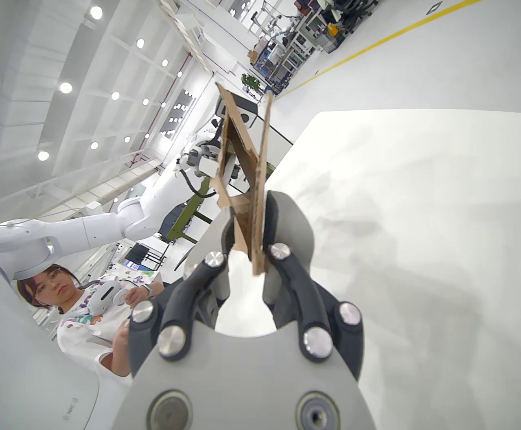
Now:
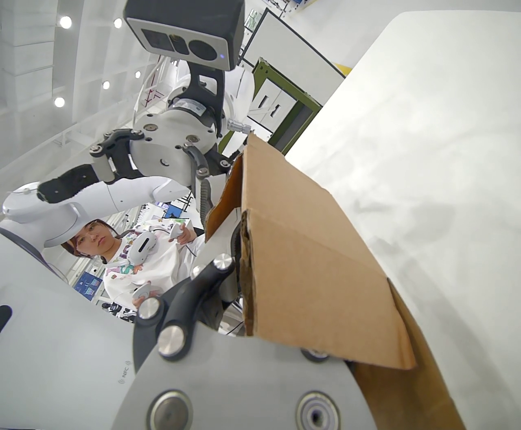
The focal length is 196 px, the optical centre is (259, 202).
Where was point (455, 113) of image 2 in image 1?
[342, 171]
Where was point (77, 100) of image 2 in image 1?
[61, 156]
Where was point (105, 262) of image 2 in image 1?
[62, 312]
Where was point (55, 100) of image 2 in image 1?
[39, 154]
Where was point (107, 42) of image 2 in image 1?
[102, 109]
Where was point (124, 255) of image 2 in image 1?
[84, 305]
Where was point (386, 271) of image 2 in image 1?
hidden
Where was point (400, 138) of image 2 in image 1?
[314, 189]
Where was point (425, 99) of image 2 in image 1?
[328, 164]
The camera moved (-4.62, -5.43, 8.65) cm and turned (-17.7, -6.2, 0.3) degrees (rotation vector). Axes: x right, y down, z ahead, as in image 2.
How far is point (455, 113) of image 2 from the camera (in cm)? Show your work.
Same point in image 1: (342, 171)
Lens distortion: too large to triangulate
Depth: about 21.0 cm
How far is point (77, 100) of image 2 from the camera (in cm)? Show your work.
Same point in image 1: (61, 156)
Lens distortion: too large to triangulate
Depth: about 395.4 cm
